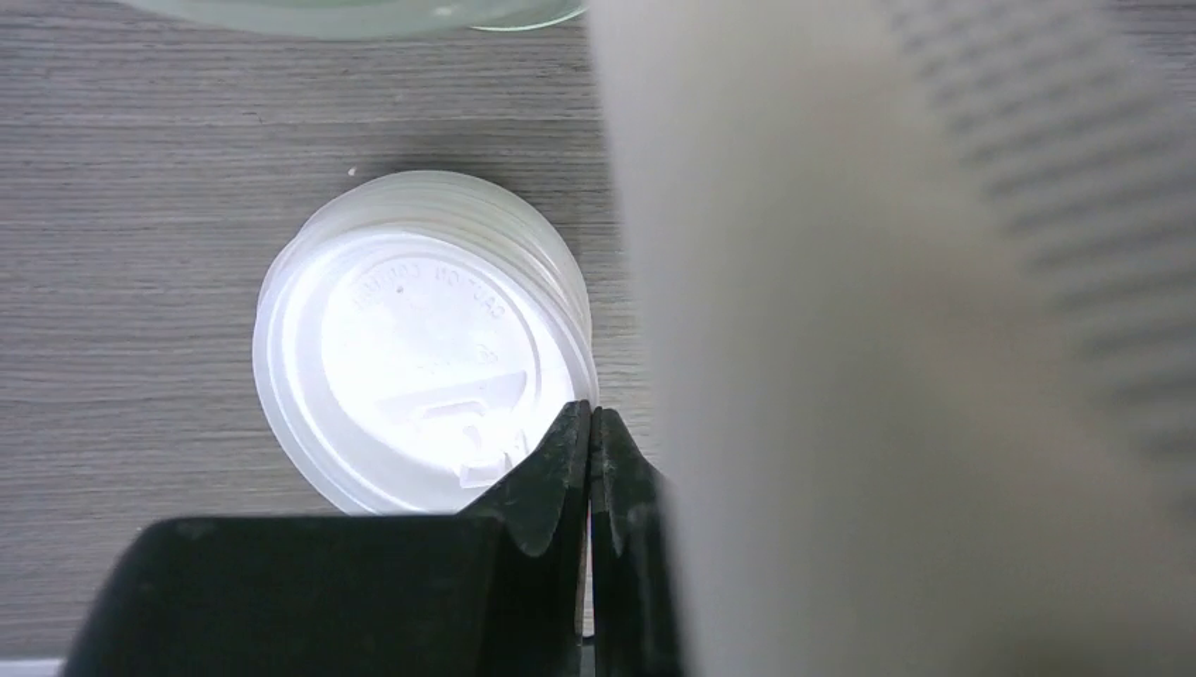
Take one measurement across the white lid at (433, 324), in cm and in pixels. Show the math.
Real span: about 8.0 cm
Edges: (284, 449), (519, 254)
Span in the image = sqrt((519 - 284)^2 + (449 - 254)^2) = 305 px
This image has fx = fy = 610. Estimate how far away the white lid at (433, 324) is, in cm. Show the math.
Distance from the camera = focal length * real span / span in the image = 610 * 8.0 / 305 = 16.0 cm
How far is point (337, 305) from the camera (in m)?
0.15
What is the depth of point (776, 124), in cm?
18.9
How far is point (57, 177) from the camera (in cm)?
18.5
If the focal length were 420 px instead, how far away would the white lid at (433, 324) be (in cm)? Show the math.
Distance from the camera = focal length * real span / span in the image = 420 * 8.0 / 305 = 11.0 cm
